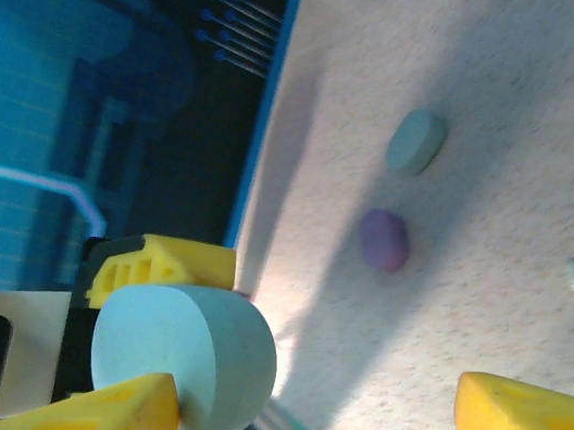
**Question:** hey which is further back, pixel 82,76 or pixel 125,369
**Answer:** Pixel 82,76.

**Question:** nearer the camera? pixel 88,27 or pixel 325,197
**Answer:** Pixel 325,197.

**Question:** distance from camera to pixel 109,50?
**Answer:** 68.1 centimetres.

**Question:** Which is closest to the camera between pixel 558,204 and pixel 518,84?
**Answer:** Pixel 558,204.

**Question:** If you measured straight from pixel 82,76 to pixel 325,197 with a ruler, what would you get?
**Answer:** 42.7 centimetres.

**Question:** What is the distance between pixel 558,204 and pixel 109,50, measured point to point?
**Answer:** 65.9 centimetres.

